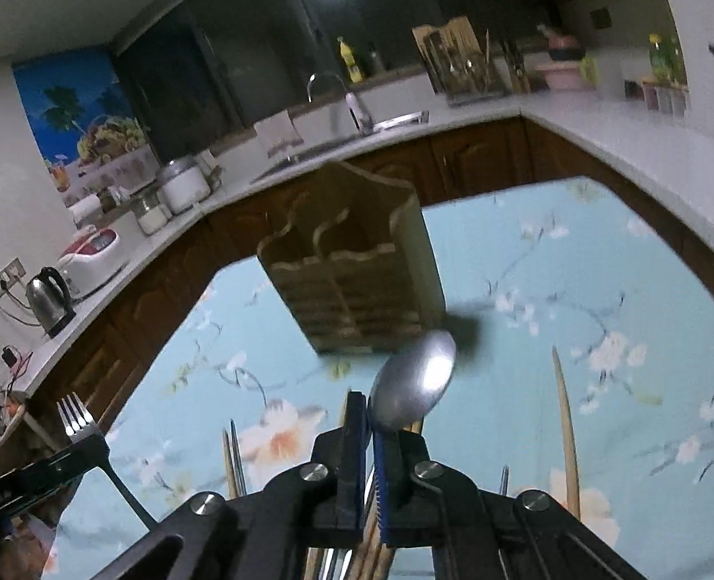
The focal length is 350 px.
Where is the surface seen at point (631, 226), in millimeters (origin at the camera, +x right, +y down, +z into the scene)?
(362, -91, 356)

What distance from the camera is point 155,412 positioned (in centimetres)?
40.3

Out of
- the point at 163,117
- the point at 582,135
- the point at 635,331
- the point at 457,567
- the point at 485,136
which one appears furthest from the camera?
the point at 163,117

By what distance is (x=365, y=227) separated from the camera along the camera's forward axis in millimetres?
335

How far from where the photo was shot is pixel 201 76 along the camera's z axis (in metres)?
1.79

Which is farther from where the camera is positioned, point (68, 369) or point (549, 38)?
point (549, 38)

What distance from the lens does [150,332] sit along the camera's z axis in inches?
45.38

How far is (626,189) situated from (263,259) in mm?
556

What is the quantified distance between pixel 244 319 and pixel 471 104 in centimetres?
137.8

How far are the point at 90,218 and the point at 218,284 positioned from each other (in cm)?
137.4

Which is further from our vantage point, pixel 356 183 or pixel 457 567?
pixel 356 183

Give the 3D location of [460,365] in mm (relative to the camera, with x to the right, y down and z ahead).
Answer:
(92, 66, 297)

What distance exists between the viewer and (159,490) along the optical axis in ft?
0.93

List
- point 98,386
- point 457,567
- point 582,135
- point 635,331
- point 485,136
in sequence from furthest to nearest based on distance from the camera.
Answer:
1. point 485,136
2. point 98,386
3. point 582,135
4. point 635,331
5. point 457,567

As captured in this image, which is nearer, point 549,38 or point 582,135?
point 582,135

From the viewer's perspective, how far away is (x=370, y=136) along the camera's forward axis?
135.0cm

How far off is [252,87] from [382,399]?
221.6 cm

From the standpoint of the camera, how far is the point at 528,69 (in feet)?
4.12

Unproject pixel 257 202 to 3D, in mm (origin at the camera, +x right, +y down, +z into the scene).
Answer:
(-430, -380, 1450)

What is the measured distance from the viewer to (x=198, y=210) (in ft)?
5.13

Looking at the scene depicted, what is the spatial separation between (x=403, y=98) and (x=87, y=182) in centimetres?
180.7

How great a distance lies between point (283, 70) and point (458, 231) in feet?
5.91

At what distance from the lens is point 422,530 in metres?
0.06
